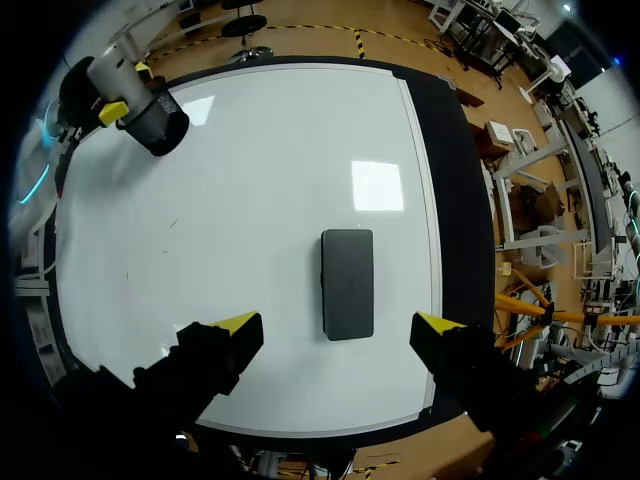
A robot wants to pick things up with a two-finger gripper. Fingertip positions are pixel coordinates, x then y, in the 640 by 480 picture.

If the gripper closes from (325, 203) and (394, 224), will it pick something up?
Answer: No

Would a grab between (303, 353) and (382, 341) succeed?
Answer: No

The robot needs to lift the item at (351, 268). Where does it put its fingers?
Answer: [[311, 285], [374, 282]]

